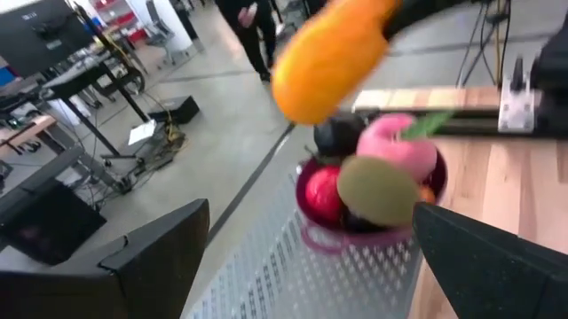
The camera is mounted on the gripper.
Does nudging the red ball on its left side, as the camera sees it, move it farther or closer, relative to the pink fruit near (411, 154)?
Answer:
closer
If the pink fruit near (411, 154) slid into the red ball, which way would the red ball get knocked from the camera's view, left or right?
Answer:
left
